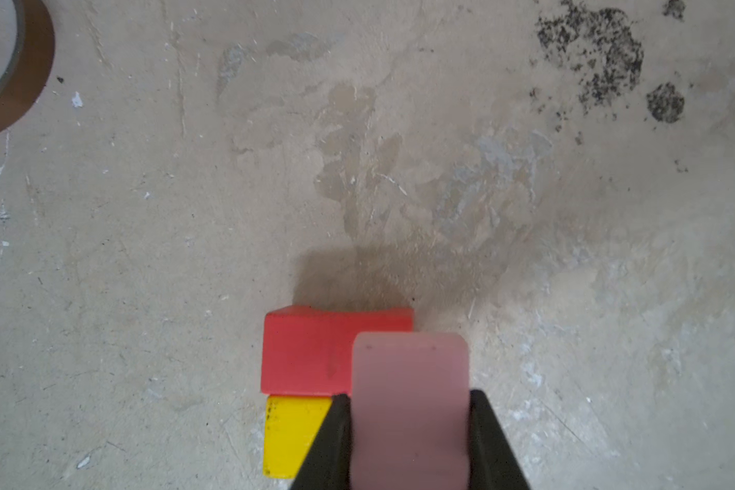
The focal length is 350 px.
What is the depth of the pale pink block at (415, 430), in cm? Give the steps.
Actual span: about 2.6 cm
Edges: (352, 430), (468, 430)
Span in the image = 468 - 352 = 116 px
Distance = focal length * actual span / span in the image = 350 * 2.6 / 116 = 7.8 cm
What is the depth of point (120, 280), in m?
0.18
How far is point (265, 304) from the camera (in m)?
0.17
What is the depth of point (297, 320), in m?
0.14
